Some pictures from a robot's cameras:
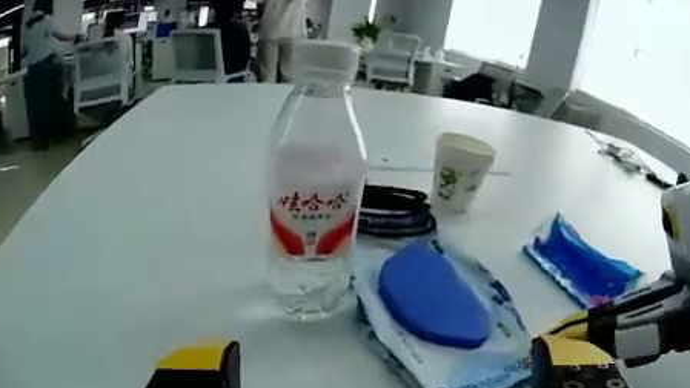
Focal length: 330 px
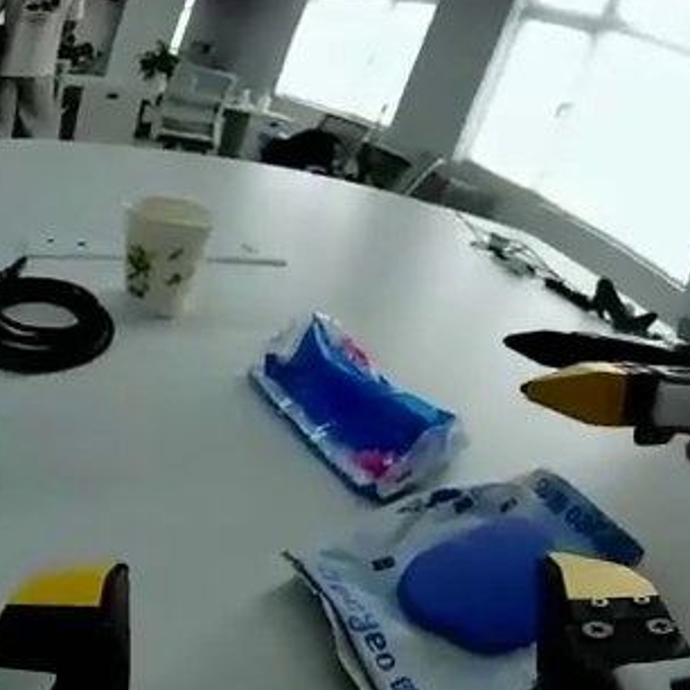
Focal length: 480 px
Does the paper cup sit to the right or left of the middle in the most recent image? left
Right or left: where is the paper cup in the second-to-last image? right
